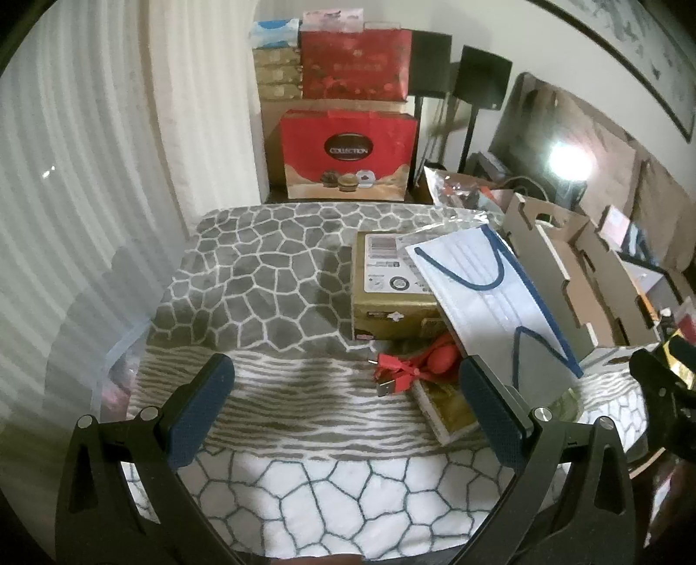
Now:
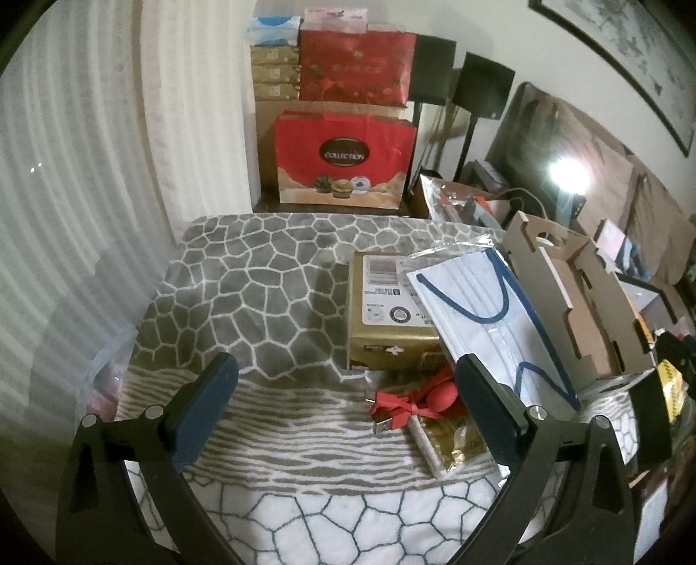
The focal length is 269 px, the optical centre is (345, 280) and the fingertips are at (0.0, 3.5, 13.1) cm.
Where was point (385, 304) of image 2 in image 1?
[385, 275]
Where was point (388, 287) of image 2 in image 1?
[388, 260]
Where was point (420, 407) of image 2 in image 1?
[422, 371]
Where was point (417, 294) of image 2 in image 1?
[415, 265]
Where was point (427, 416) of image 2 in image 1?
[428, 380]
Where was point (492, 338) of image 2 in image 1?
[488, 303]
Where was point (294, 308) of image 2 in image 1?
[302, 287]
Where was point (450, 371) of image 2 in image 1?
[450, 336]
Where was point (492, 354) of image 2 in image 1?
[489, 318]
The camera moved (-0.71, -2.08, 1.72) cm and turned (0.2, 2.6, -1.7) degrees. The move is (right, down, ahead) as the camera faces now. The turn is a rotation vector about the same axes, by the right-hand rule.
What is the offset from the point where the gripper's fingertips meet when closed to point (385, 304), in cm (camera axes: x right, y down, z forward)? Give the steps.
Match in image 1: (385, 275)
Lens distortion: small
With the camera's turn undone = (385, 275) rotated by (-0.2, -2.6, 1.7) degrees = (373, 277)
Shift in y = 277 − 304 = -27 px
Pixels from centre = 277 − 280 = -3 px
Depth = (focal length × move down − pixels from centre × move ahead) ÷ shift = (269 × (-2.08) − (-3) × 1.72) ÷ (-27) = (-559.52 − (-5.16)) ÷ (-27) = -554.36 ÷ (-27) = 20.5 cm
Right of the camera = (x − centre x) × depth ÷ focal length = (385 − 345) × 20.5 ÷ 269 = 3.0 cm
Down from the camera = (y − centre y) × depth ÷ focal length = (304 − 280) × 20.5 ÷ 269 = 1.8 cm
From the fingertips = (right, down, depth) − fingertips = (3.0, 1.8, 20.5) − (0.0, 3.5, 13.1) = (3.0, -1.7, 7.4) cm
Is that point where the fingertips would close? no
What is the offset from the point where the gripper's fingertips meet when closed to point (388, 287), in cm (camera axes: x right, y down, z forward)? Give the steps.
Match in image 1: (388, 260)
Lens distortion: small
With the camera's turn undone = (388, 260) rotated by (-0.2, -2.6, 1.7) degrees = (376, 262)
Shift in y = 262 − 287 = -25 px
Pixels from centre = 262 − 280 = -18 px
Depth = (focal length × move down − pixels from centre × move ahead) ÷ shift = (269 × (-2.08) − (-18) × 1.72) ÷ (-25) = (-559.52 − (-30.96)) ÷ (-25) = -528.56 ÷ (-25) = 21.1 cm
Right of the camera = (x − centre x) × depth ÷ focal length = (388 − 345) × 21.1 ÷ 269 = 3.4 cm
Down from the camera = (y − centre y) × depth ÷ focal length = (287 − 280) × 21.1 ÷ 269 = 0.5 cm
From the fingertips = (right, down, depth) − fingertips = (3.4, 0.5, 21.1) − (0.0, 3.5, 13.1) = (3.4, -3.0, 8.0) cm
Is that point where the fingertips would close? no
